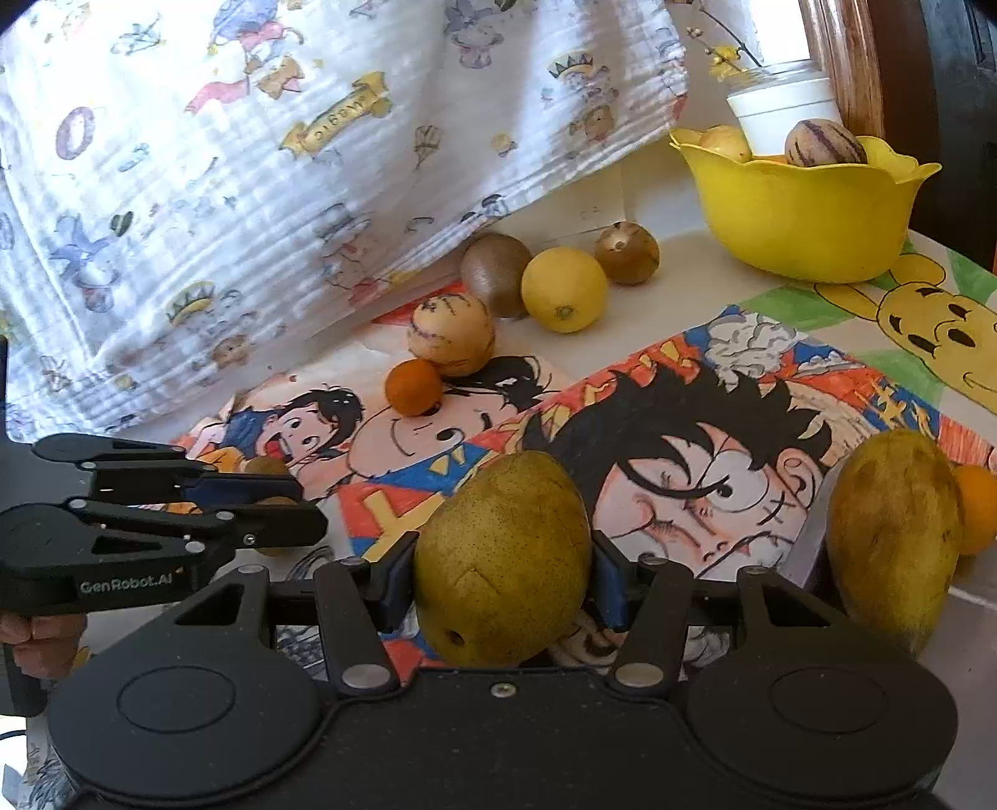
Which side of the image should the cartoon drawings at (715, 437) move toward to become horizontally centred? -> Left.
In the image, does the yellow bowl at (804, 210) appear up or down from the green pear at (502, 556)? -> Up.
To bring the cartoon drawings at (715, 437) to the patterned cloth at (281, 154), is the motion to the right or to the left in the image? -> Left.
